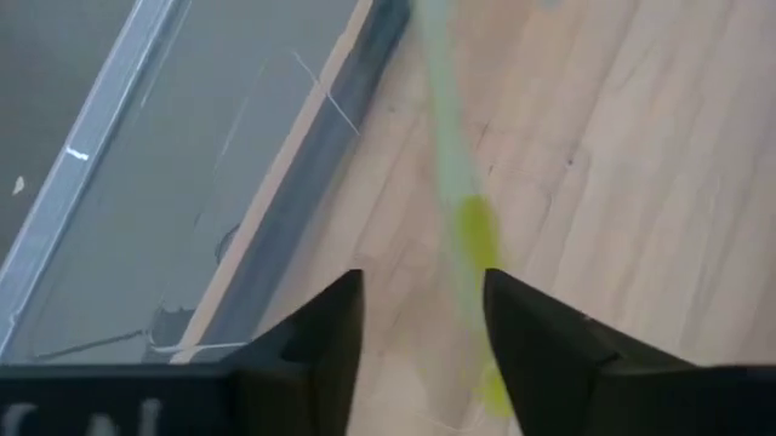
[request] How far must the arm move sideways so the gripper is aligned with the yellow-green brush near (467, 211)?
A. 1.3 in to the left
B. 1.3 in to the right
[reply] B.
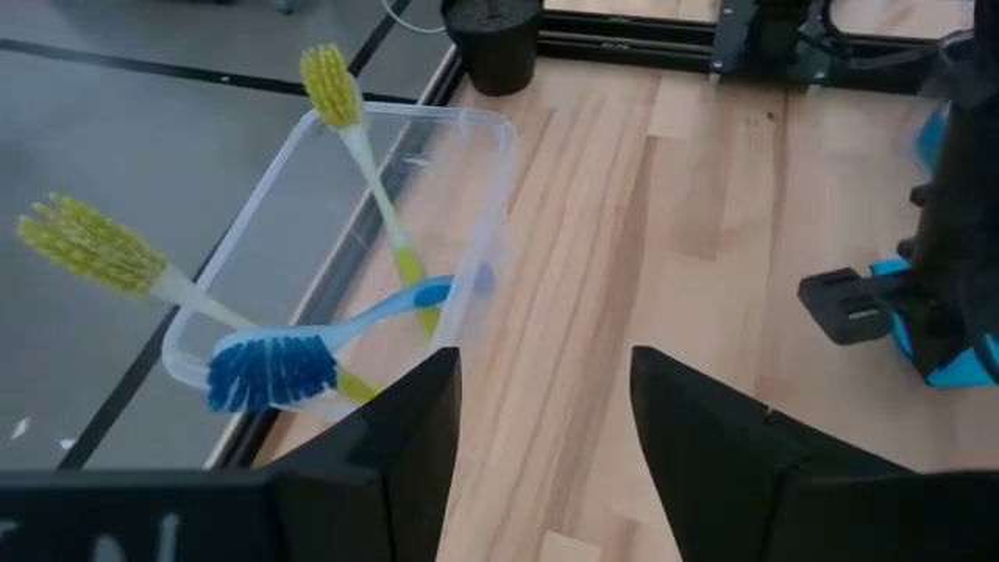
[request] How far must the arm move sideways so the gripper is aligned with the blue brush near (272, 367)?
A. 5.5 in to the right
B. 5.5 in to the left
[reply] B.
